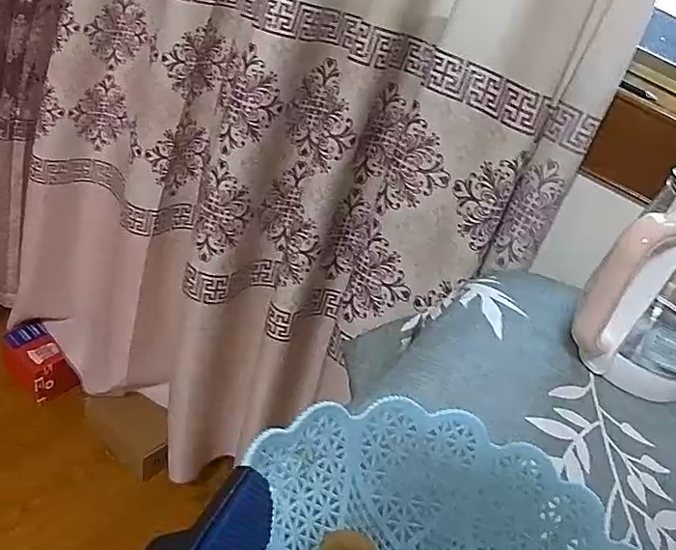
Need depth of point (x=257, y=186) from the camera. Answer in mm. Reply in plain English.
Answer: Roughly 823 millimeters.
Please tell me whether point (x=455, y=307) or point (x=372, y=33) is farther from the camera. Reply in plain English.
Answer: Looks like point (x=372, y=33).
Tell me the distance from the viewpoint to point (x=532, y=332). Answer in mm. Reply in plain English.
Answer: Close to 501 millimeters.
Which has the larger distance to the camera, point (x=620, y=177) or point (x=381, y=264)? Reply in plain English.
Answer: I'd go with point (x=381, y=264).
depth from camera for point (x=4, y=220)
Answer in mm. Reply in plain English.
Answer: 1253 millimeters.
